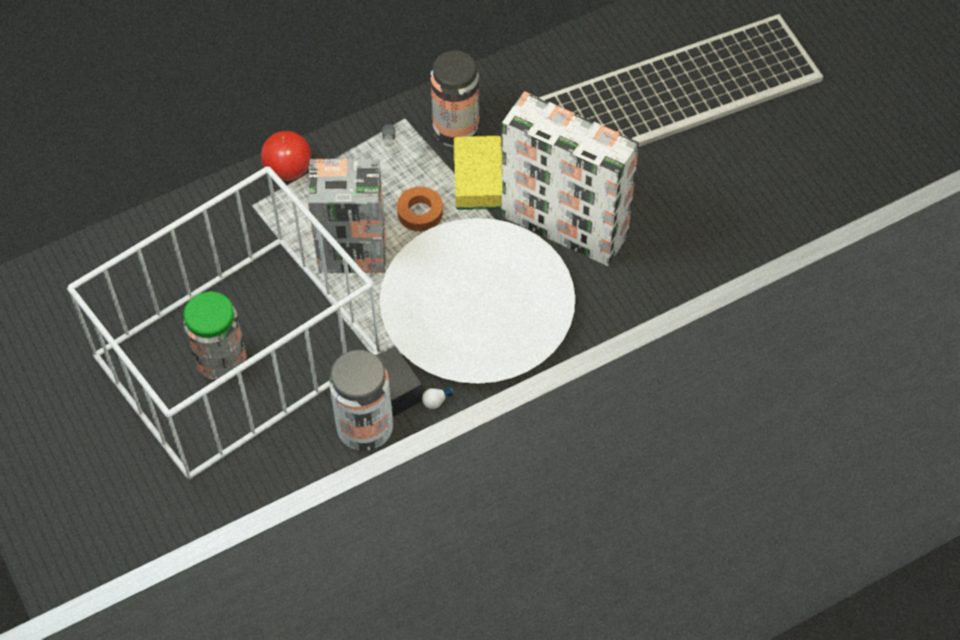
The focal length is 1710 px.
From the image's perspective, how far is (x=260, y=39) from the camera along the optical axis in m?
3.306

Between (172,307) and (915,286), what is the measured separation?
0.982 metres

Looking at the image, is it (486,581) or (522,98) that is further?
(522,98)

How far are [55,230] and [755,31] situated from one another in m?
1.327

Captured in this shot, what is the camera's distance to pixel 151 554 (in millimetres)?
2085

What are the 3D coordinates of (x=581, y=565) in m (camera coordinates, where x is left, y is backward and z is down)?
(-0.117, -1.960, 0.282)

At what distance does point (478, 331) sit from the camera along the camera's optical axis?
88.41 inches

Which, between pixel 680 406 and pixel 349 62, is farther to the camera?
pixel 349 62

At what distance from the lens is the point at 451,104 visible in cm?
232.4

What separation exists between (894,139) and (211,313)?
3.271 ft

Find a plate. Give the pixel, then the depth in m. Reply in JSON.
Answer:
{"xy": [477, 300], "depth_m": 2.271}

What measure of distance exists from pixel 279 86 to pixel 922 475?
1.479 metres

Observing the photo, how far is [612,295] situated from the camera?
2.279m

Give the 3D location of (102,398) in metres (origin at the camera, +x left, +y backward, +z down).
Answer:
(0.487, -2.200, 0.101)

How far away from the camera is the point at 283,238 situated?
2330 mm

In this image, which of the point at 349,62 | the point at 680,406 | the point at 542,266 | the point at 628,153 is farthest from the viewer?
the point at 349,62

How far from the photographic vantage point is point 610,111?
95.37 inches

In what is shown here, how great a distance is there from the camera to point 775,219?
2.343 meters
